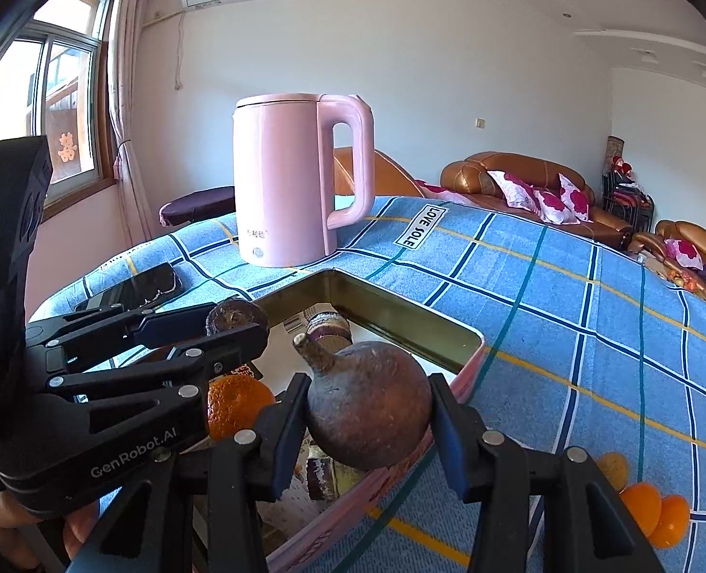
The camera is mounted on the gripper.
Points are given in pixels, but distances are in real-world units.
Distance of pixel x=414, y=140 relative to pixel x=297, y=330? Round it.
Around 241cm, point to point.
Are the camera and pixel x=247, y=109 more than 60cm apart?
No.
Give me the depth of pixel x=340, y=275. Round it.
Roughly 25cm.
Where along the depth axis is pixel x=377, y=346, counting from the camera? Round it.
Its depth is about 10cm.
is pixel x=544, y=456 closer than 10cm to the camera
Yes.
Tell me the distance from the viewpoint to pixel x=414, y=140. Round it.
It's roughly 222cm from the lens.
